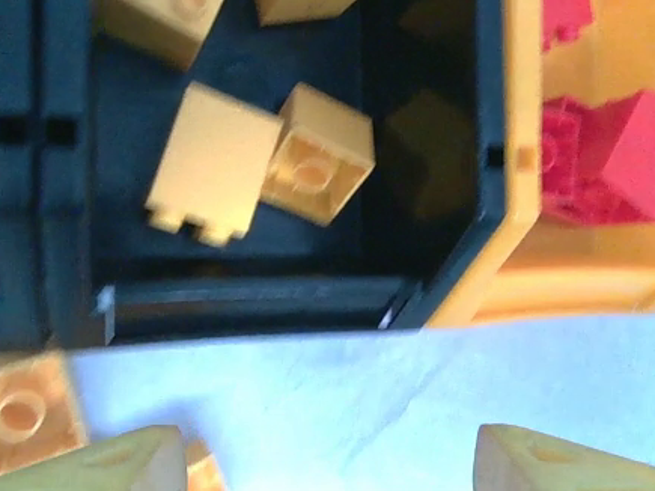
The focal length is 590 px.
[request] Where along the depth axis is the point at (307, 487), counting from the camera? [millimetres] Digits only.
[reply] 231
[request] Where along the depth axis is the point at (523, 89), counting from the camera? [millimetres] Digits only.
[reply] 164
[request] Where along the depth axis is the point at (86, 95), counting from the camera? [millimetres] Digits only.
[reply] 125
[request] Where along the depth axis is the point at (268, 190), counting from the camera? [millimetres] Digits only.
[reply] 205
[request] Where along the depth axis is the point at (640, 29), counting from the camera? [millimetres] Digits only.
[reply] 251
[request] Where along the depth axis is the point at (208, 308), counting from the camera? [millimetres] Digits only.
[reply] 176
